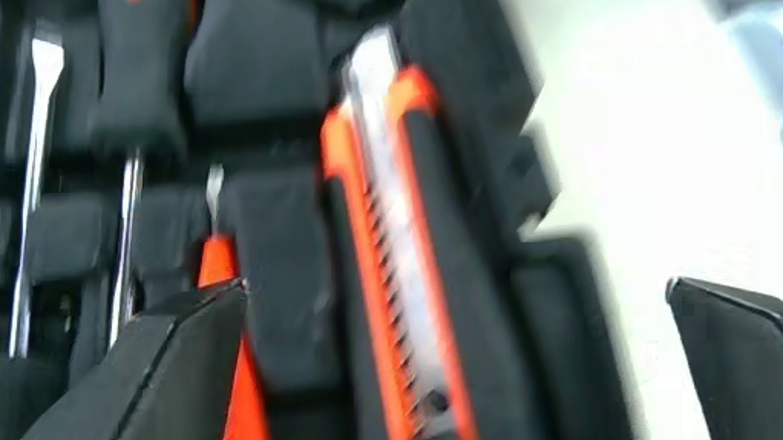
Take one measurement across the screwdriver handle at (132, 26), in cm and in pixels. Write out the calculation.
Actual size ≈ 2.3 cm
Edges: (100, 25), (189, 30)
Size in the image = √((189 − 100)² + (30 − 25)²) = 89 px
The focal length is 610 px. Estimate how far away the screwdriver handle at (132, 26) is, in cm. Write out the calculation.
Depth = focal length × actual size / size in the image = 610 × 2.3 / 89 = 15.8 cm
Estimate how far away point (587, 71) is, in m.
0.18
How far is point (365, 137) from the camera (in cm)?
14.5
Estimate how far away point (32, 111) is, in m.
0.15
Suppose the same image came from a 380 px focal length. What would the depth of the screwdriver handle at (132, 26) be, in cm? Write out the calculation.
Depth = focal length × actual size / size in the image = 380 × 2.3 / 89 = 9.8 cm
